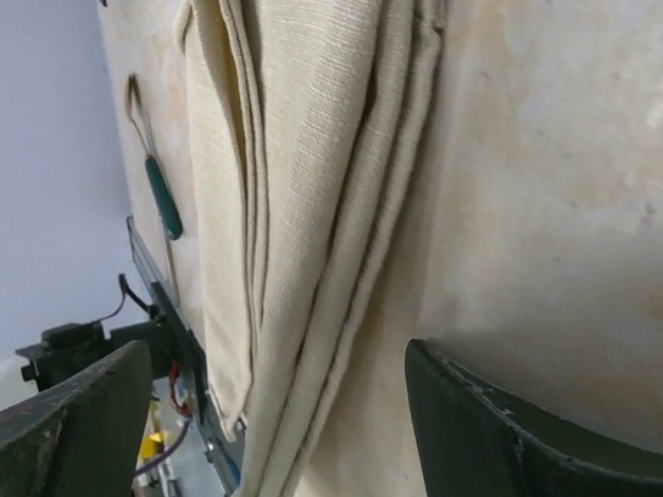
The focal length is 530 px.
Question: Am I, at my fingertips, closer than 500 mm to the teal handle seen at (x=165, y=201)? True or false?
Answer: True

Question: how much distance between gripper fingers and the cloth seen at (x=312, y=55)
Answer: 80 mm

